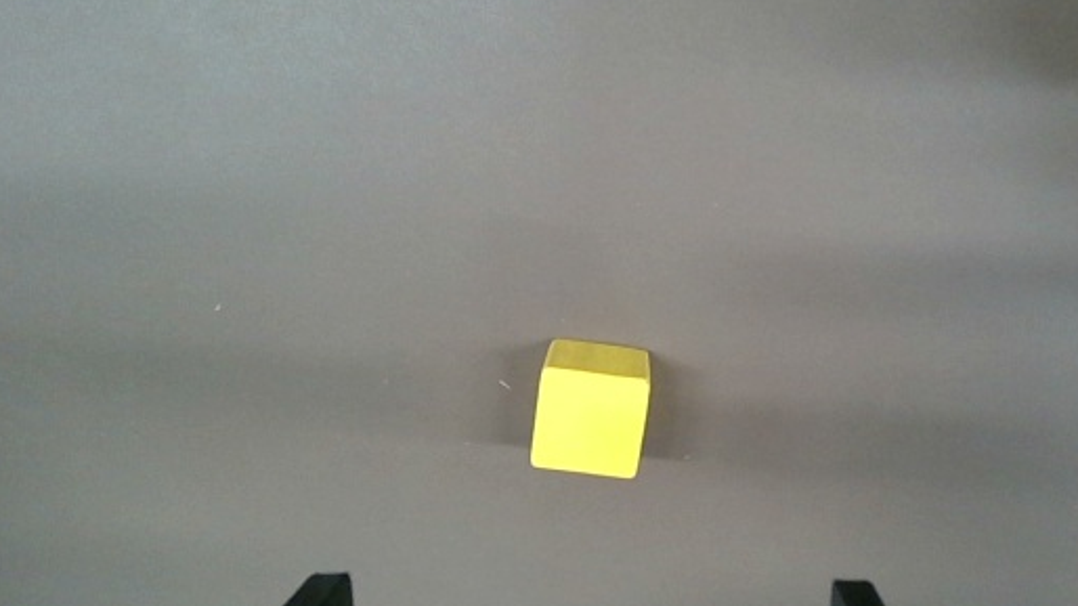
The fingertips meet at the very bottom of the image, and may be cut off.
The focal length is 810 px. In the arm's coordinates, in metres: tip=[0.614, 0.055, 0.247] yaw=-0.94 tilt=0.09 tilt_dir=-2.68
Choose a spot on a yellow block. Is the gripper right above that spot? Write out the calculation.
Yellow block: pixel (594, 384)
Going straight down, the gripper lands at: (633, 323)
Error right in the image: about -0.017 m
Error up in the image: about -0.016 m
Image right, in the arm's axes = (cos(yaw), sin(yaw)) = (cos(-0.94), sin(-0.94)) = (0.590, -0.808)
Image up, in the arm's axes = (-sin(yaw), cos(yaw)) = (0.808, 0.590)
Move = error right * image right + error up * image up = -0.017 * (0.590, -0.808) + (-0.016) * (0.808, 0.590) = (-0.023, 0.004) m
Goal = tip + move = (0.614, 0.055) + (-0.023, 0.004) = (0.591, 0.059) m
Length of the move = sqrt((-0.023)^2 + 0.004^2) = 0.023 m
Lined up (within 0.02 m)? 0.023 >= 0.02, so no
